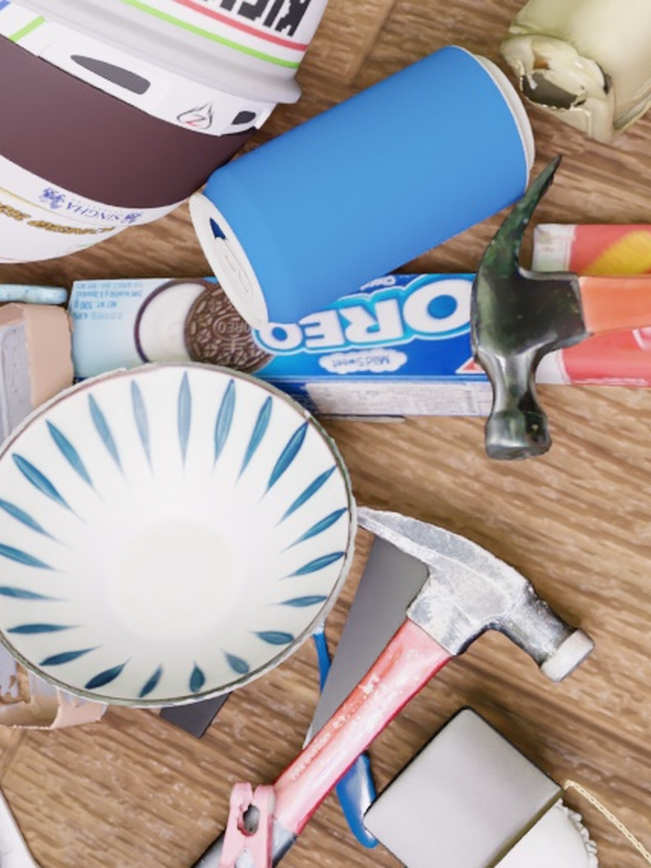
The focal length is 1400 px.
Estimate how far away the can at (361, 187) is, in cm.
64.7
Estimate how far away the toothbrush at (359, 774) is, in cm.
69.3
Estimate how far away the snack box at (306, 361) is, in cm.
71.0
